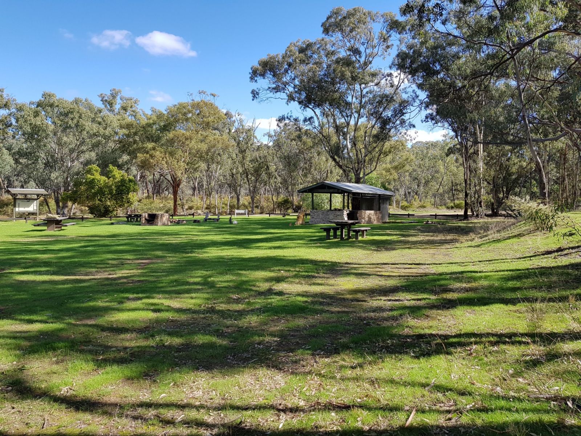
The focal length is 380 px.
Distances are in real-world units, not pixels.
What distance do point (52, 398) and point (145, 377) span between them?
0.81 meters

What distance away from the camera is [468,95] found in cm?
2262

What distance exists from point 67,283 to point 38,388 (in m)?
5.09

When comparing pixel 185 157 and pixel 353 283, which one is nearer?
pixel 353 283

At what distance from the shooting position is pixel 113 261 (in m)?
11.4

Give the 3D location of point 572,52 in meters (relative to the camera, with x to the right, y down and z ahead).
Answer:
(14.28, -8.37, 19.30)

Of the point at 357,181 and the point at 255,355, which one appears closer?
the point at 255,355

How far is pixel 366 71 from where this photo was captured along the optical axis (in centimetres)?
3316

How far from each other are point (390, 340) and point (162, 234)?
57.6 feet

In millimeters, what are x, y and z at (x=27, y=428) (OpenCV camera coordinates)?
(-2101, 1679, 3035)

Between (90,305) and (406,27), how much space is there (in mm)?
31220

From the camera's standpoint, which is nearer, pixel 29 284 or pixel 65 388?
pixel 65 388

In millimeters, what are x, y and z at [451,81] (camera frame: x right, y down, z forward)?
(9942, -8421, 23438)

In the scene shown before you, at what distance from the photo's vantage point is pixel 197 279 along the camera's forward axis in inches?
343

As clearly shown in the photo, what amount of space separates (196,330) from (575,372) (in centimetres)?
438

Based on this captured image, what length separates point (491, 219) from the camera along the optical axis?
1172 inches

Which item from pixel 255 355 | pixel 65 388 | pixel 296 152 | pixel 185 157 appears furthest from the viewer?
pixel 296 152

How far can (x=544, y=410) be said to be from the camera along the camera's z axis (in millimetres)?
2988

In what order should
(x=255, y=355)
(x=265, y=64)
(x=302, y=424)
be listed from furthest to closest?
(x=265, y=64) → (x=255, y=355) → (x=302, y=424)

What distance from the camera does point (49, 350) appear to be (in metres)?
4.57

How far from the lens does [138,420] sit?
3.15 meters

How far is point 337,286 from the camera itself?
26.3 ft

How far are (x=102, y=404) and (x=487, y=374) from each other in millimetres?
3620
